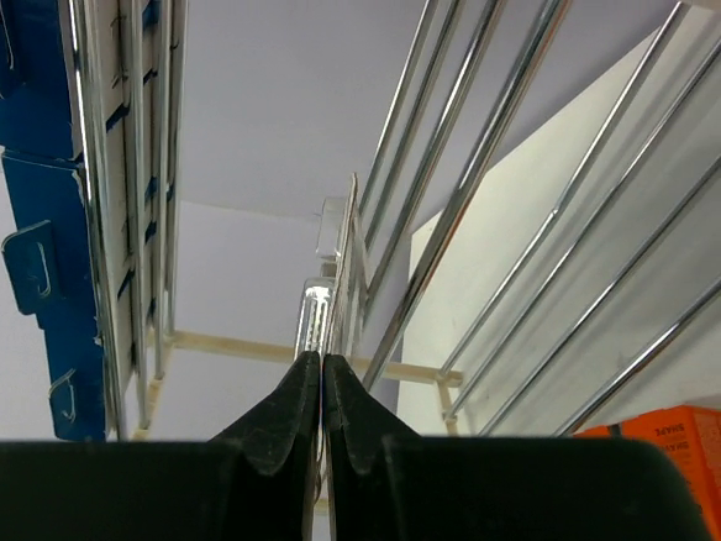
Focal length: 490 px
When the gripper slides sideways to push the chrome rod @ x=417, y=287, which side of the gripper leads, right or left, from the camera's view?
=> Right
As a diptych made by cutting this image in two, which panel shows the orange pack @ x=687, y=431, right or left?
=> Right
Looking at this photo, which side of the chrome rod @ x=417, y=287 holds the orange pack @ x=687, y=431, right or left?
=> Right
